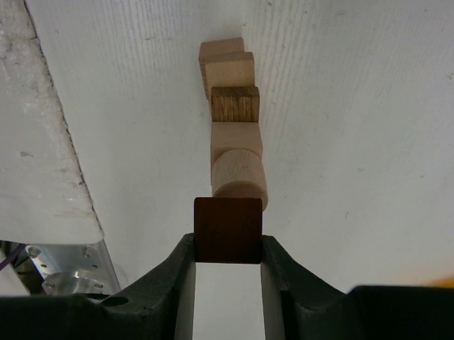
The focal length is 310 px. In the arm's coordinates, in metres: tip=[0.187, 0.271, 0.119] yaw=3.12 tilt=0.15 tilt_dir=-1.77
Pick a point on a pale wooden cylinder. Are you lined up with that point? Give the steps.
Pale wooden cylinder: pixel (241, 175)
Spot straight below the gripper: (231, 233)
Gap right in the image ≈ 0.006 m
Gap up in the image ≈ 0.016 m
Image right, in the arm's axes = (cos(yaw), sin(yaw)) = (cos(3.12), sin(3.12)) = (-1.000, 0.022)
Image up, in the arm's axes = (-sin(yaw), cos(yaw)) = (-0.022, -1.000)
Move = gap right * image right + gap up * image up = 0.006 * (-1.000, 0.022) + 0.016 * (-0.022, -1.000) = (-0.006, -0.016) m
Target = tip + move = (0.187, 0.271) + (-0.006, -0.016) = (0.181, 0.255) m
Distance to move = sqrt((-0.006)^2 + (-0.016)^2) = 0.017 m
Lined up (within 0.02 m)? 0.017 < 0.02, so yes
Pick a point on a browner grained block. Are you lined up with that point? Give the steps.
Browner grained block: pixel (234, 103)
Spot straight below the gripper: (231, 233)
Gap right in the image ≈ 0.003 m
Gap up in the image ≈ 0.029 m
Image right, in the arm's axes = (cos(yaw), sin(yaw)) = (cos(3.12), sin(3.12)) = (-1.000, 0.022)
Image up, in the arm's axes = (-sin(yaw), cos(yaw)) = (-0.022, -1.000)
Move = gap right * image right + gap up * image up = 0.003 * (-1.000, 0.022) + 0.029 * (-0.022, -1.000) = (-0.004, -0.029) m
Target = tip + move = (0.187, 0.271) + (-0.004, -0.029) = (0.183, 0.242) m
Distance to move = sqrt((-0.004)^2 + (-0.029)^2) = 0.029 m
Lined up (within 0.02 m)? 0.029 >= 0.02, so no
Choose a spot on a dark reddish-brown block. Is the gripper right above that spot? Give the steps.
Dark reddish-brown block: pixel (228, 229)
Spot straight below the gripper: (231, 233)
Gap right in the image ≈ -0.001 m
Gap up in the image ≈ 0.013 m
Image right, in the arm's axes = (cos(yaw), sin(yaw)) = (cos(3.12), sin(3.12)) = (-1.000, 0.022)
Image up, in the arm's axes = (-sin(yaw), cos(yaw)) = (-0.022, -1.000)
Move = gap right * image right + gap up * image up = -0.001 * (-1.000, 0.022) + 0.013 * (-0.022, -1.000) = (0.001, -0.013) m
Target = tip + move = (0.187, 0.271) + (0.001, -0.013) = (0.188, 0.258) m
Distance to move = sqrt(0.001^2 + (-0.013)^2) = 0.013 m
Lined up (within 0.02 m)? 0.013 < 0.02, so yes
